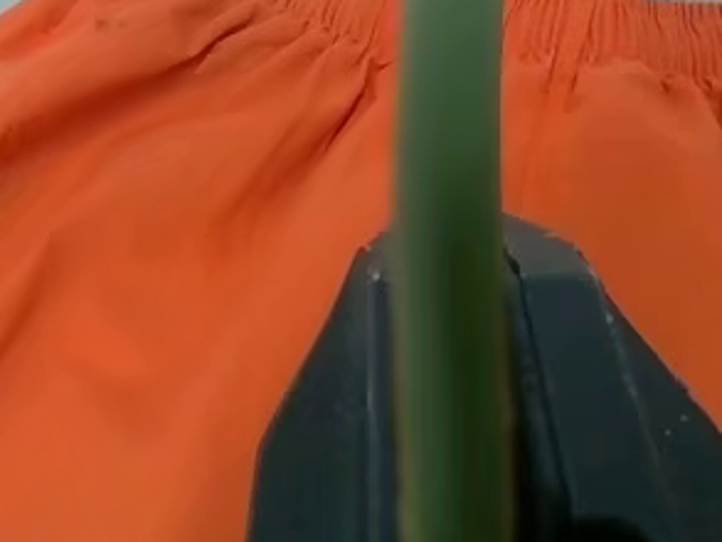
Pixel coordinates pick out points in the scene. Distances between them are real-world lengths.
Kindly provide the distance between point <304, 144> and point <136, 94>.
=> Roughly 4.7 centimeters.
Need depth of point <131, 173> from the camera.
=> Roughly 24.0 centimeters.
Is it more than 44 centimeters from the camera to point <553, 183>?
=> No.
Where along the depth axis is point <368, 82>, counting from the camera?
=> Roughly 25.4 centimeters.
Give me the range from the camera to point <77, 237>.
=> Roughly 23.5 centimeters.
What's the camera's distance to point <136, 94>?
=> Roughly 25.2 centimeters.
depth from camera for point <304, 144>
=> Roughly 24.4 centimeters.
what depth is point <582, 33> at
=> Roughly 24.2 centimeters.
